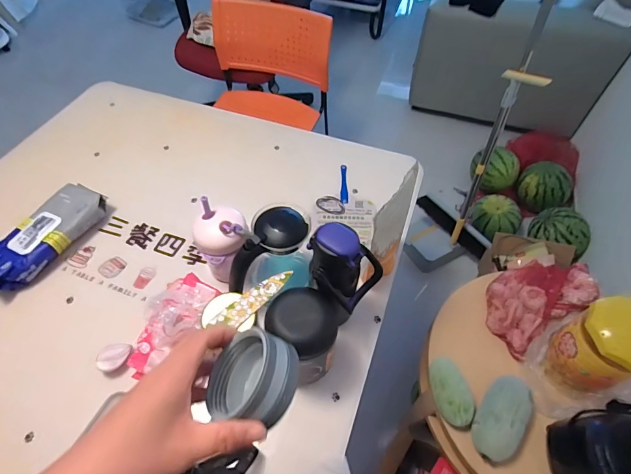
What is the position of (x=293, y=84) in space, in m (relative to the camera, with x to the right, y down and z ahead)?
(-0.128, -0.867, 2.180)

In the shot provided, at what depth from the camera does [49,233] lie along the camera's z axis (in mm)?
771

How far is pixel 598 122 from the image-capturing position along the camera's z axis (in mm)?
1694

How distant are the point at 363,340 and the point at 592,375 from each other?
516 millimetres

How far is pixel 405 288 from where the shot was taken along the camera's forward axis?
1646mm

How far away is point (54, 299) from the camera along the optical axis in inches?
28.93

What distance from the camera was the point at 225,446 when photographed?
249 millimetres

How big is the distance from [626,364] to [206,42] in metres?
1.73

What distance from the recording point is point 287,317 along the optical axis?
53.0cm

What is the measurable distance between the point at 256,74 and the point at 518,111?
1.31 metres

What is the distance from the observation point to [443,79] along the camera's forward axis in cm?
190.3

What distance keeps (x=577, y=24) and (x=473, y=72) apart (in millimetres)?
439

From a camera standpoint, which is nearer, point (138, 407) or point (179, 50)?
point (138, 407)

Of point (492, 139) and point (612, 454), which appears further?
point (492, 139)

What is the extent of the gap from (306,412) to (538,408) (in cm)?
58.9

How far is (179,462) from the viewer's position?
239 millimetres

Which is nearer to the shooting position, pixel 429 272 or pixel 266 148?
pixel 266 148

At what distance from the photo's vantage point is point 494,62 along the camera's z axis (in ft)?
5.56

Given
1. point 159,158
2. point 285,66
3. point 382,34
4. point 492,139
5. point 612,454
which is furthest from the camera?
point 382,34

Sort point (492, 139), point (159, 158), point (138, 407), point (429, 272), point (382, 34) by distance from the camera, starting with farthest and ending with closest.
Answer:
1. point (382, 34)
2. point (429, 272)
3. point (492, 139)
4. point (159, 158)
5. point (138, 407)

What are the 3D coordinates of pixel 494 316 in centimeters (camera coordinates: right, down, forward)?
(46.0, 20.5, 98.4)

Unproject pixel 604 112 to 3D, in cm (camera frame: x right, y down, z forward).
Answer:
(126.0, -54.0, 167.0)

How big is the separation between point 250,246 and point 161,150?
21.00 inches
